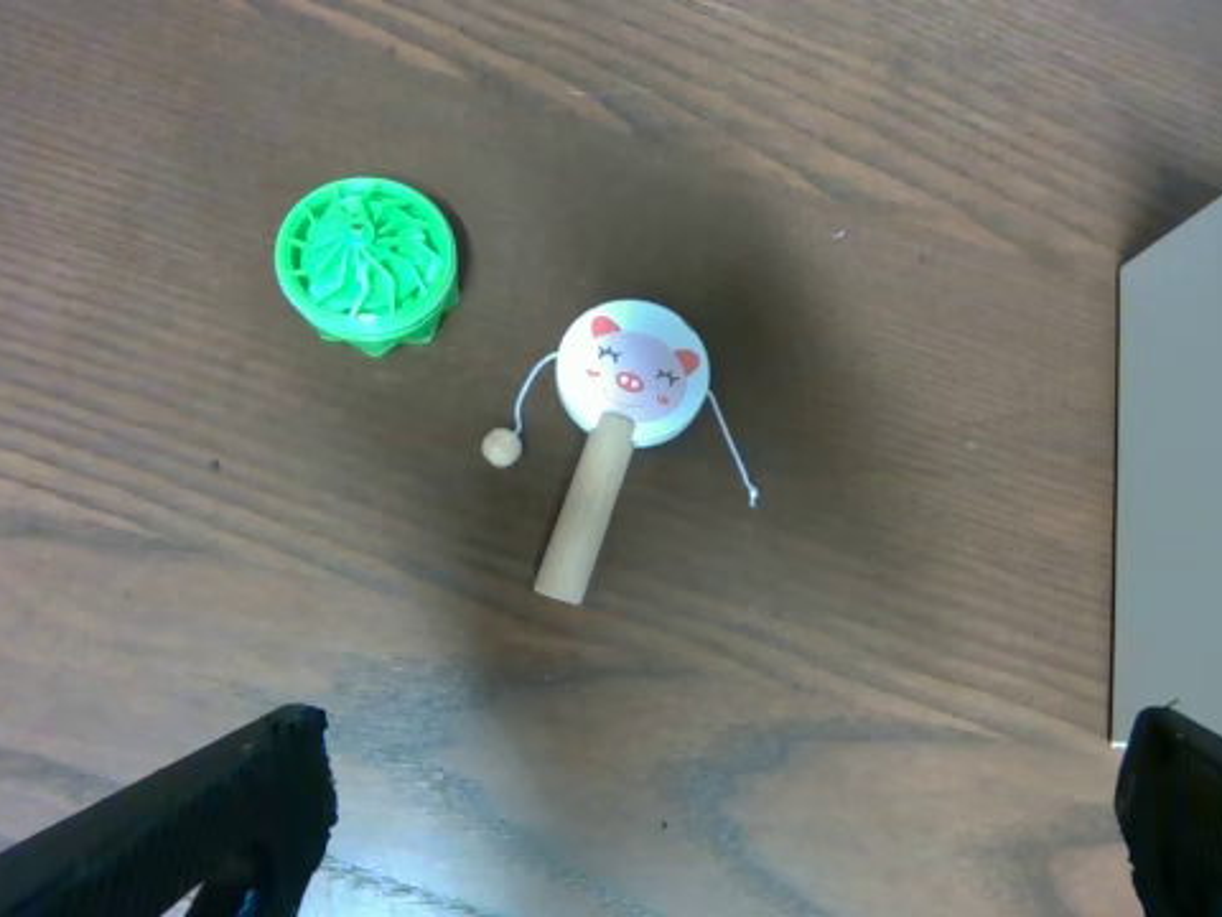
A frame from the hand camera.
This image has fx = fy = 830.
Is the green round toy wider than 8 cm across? No
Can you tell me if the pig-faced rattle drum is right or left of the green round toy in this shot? Right
